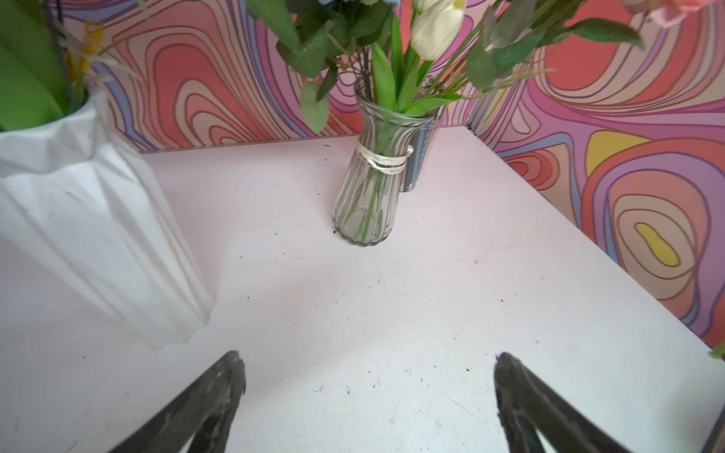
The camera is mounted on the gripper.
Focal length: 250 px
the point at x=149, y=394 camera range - 10 in
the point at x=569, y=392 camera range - 13 in
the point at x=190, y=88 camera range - 17 in
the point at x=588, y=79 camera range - 23 in
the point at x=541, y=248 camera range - 19 in
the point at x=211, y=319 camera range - 12 in
